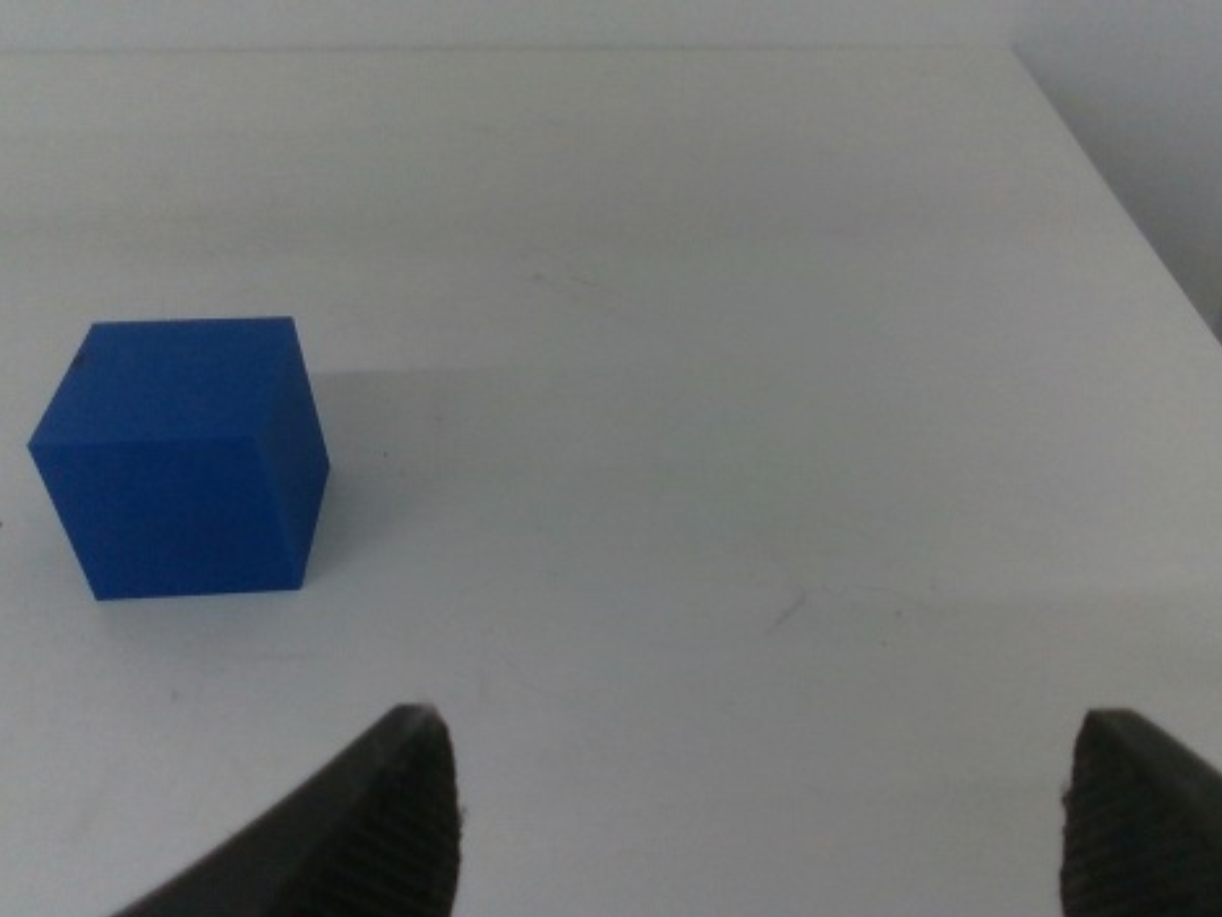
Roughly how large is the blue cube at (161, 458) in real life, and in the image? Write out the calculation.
True size ≈ 7.2 cm
Opposite edges: (35, 464), (325, 451)
Size in the image = √((325 − 35)² + (464 − 451)²) = 290 px
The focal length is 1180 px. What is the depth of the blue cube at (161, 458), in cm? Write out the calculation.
Depth = focal length × true size / size in the image = 1180 × 7.2 / 290 = 29.3 cm
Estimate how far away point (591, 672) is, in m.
0.287
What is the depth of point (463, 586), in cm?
30.8
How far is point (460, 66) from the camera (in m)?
0.580
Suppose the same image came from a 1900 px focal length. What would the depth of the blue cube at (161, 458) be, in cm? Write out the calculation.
Depth = focal length × true size / size in the image = 1900 × 7.2 / 290 = 47.2 cm
